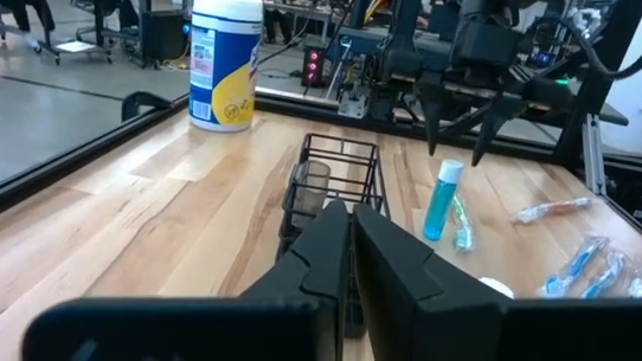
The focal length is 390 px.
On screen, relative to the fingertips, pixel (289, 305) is lower.
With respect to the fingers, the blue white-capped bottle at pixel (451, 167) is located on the right.
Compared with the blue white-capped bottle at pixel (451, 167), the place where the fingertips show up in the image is lower.
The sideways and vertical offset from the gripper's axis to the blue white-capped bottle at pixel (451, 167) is 14 cm to the right and 10 cm down.
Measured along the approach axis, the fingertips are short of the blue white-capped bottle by 29 cm.
